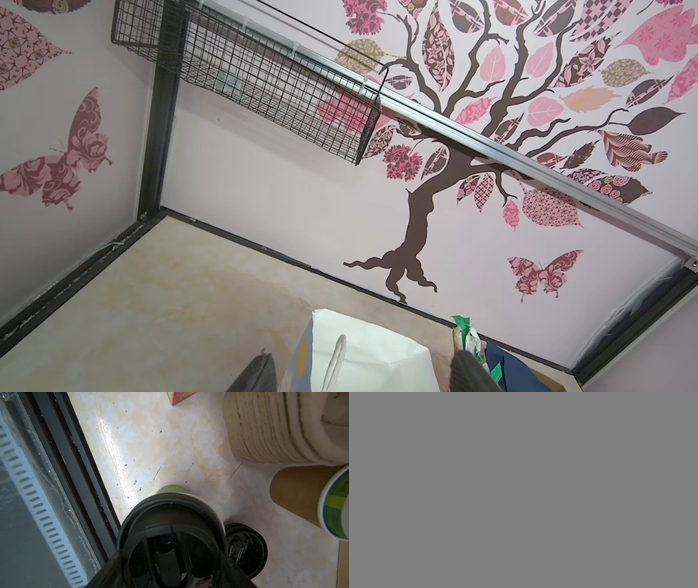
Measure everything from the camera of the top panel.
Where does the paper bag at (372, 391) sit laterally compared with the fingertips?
Right 1.5 cm
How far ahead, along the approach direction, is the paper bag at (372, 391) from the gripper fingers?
14.1 cm
